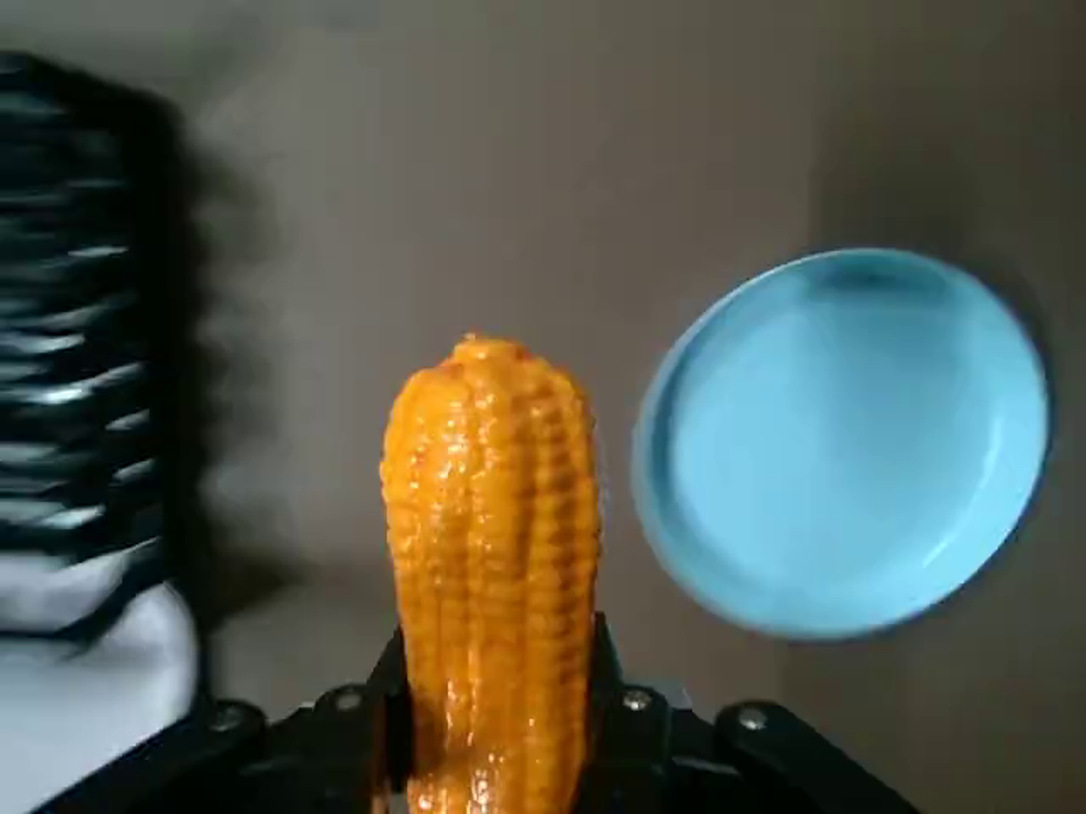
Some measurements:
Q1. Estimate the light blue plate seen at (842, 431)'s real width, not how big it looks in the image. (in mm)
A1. Just about 194 mm.

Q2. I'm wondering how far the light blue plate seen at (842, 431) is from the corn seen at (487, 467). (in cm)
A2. Straight line: 25.1 cm.

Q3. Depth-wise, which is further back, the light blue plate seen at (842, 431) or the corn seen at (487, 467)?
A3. The light blue plate, by depth.

